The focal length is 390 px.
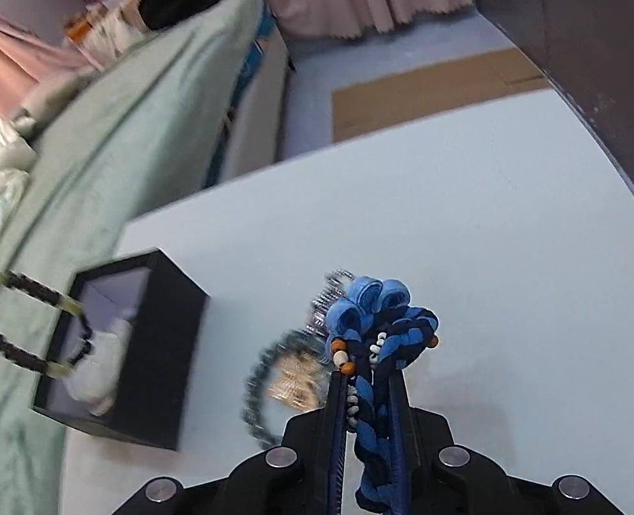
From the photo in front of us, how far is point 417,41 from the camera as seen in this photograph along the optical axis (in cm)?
137.2

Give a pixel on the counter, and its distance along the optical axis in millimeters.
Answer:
(554,259), 190 millimeters

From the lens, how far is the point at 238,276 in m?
0.28

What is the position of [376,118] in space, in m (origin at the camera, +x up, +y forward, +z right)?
(0.422, 1.128, 0.173)

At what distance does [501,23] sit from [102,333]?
5.049 ft

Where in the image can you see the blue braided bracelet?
(382,335)

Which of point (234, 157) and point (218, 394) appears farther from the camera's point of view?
point (234, 157)

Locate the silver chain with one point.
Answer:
[258,386]

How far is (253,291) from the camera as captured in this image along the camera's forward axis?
0.27 meters

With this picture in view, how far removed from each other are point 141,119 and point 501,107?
0.62 m

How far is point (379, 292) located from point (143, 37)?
1653 millimetres

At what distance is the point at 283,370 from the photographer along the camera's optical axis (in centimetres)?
22.1

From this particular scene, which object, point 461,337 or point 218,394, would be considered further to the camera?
point 218,394

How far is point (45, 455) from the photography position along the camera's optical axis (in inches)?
10.44

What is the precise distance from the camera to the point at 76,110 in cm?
117.9

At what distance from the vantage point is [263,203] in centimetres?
32.4

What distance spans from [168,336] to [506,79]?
1193 mm

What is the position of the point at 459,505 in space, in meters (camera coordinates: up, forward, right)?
(-0.049, 0.062, 0.027)

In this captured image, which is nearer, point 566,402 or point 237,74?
point 566,402

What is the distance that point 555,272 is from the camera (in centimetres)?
18.6
